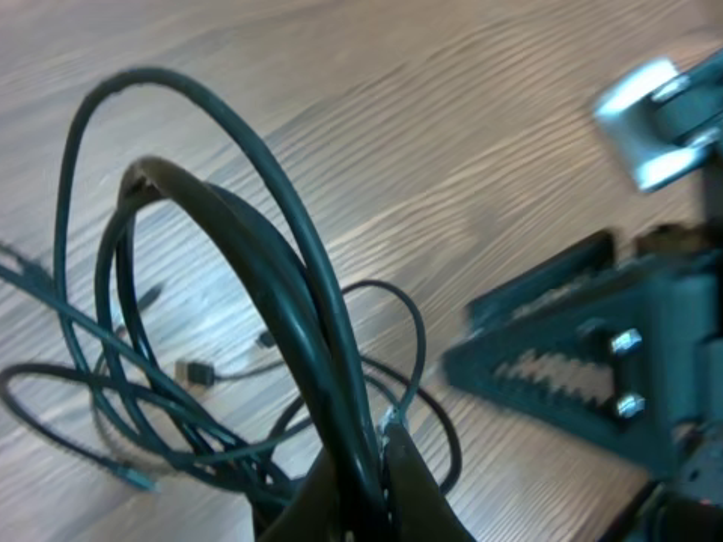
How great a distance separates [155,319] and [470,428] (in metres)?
0.280

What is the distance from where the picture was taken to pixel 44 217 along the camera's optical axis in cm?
36.9

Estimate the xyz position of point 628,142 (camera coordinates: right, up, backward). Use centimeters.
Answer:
(9.4, 4.5, -16.7)

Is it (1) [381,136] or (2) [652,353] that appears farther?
(1) [381,136]

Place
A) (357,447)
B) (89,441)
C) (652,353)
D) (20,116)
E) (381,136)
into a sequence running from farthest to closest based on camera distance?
(381,136), (20,116), (89,441), (652,353), (357,447)

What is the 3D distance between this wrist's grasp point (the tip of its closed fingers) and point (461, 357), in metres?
0.093

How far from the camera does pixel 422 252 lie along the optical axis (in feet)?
1.505

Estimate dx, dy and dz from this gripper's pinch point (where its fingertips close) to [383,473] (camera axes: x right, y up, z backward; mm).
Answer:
(1, 2, 18)

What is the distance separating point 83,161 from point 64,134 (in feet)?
0.085

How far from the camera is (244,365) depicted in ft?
1.275

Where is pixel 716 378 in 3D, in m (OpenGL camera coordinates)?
(0.105, -0.032, -0.140)

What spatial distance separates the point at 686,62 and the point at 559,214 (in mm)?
350

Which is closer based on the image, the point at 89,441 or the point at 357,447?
the point at 357,447

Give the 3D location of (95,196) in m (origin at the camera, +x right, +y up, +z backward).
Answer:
(-0.204, 0.057, -0.382)

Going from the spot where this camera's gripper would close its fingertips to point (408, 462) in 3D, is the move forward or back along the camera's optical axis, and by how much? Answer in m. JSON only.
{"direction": "back", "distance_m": 0.022}

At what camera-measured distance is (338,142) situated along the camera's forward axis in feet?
1.501

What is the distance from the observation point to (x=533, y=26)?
0.571m

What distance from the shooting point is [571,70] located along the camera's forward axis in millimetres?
575

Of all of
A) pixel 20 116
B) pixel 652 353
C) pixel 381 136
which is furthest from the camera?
pixel 381 136

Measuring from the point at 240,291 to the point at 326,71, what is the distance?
229 mm

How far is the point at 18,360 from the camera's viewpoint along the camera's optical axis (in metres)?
0.344

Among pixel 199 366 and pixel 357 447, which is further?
pixel 199 366

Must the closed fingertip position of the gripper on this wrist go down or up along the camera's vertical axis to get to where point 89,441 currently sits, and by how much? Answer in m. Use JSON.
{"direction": "down", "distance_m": 0.086}

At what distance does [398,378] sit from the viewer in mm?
424

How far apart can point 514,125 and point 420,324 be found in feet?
0.825

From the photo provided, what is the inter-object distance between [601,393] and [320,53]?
1.363 ft

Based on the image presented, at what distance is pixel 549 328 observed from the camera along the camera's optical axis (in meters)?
0.162
